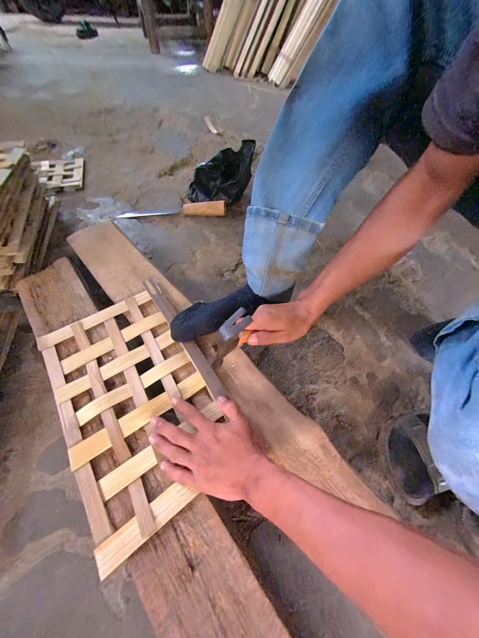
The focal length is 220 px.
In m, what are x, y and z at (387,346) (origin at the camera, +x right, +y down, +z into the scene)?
(0.326, 0.060, 0.483)

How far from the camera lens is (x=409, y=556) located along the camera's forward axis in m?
0.16

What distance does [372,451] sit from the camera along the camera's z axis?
37.7cm

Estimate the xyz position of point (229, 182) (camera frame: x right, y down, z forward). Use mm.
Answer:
(-29, -421, 677)

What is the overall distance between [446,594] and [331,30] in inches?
20.23

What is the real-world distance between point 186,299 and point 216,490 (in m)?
0.32

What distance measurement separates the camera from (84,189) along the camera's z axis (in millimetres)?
747

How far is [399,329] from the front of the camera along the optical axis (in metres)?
0.51

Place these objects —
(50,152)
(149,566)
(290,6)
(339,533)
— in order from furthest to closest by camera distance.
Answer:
(290,6), (50,152), (149,566), (339,533)

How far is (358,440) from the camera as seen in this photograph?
1.275 feet

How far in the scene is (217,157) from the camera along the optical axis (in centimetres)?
65.2

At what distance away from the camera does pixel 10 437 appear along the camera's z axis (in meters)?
0.36

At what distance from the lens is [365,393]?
42.9 cm

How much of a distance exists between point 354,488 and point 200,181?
79.8cm

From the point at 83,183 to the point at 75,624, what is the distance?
1.03 metres

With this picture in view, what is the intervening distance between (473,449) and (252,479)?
0.21m

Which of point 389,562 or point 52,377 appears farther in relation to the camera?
point 52,377

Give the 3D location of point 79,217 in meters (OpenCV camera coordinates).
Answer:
(-0.489, -0.311, 0.670)

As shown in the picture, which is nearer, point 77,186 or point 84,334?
point 84,334

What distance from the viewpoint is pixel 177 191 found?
0.76 metres

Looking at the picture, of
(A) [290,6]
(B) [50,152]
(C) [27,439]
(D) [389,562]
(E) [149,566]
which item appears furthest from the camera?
(A) [290,6]

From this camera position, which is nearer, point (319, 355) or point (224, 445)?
point (224, 445)

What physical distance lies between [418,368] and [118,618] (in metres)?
0.61
